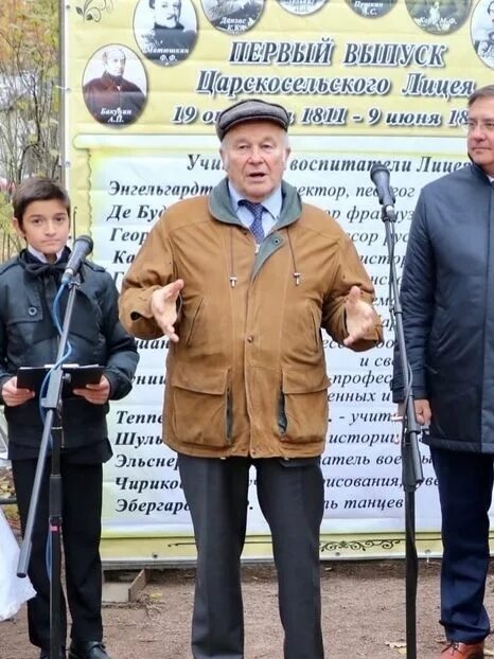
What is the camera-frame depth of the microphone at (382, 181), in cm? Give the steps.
Opposite edges: (378, 163), (386, 205)
True span parallel to the image plane ≈ 11.6 cm
Span in the image = √((386 − 378)² + (205 − 163)²) = 43 px
Focal length ≈ 1310 px
Distance = focal length × true span / span in the image = 1310 × 11.6 / 43 = 353.4 cm
